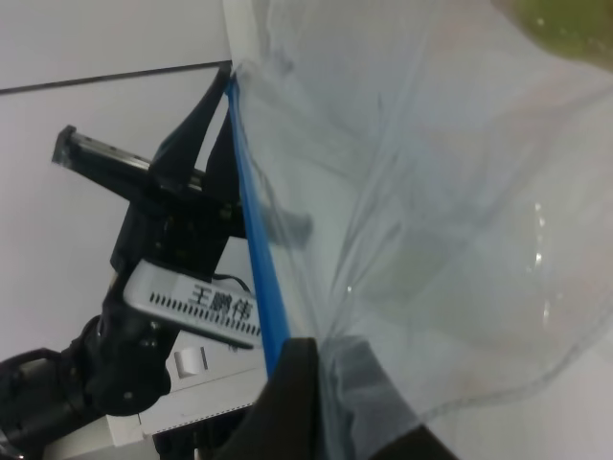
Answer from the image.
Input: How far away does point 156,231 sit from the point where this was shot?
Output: around 30 centimetres
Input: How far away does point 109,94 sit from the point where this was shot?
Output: around 61 centimetres
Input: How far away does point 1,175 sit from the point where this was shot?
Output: around 61 centimetres
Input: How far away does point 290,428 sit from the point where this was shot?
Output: around 8 centimetres
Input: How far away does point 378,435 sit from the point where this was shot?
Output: around 8 centimetres
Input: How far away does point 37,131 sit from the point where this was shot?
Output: around 60 centimetres
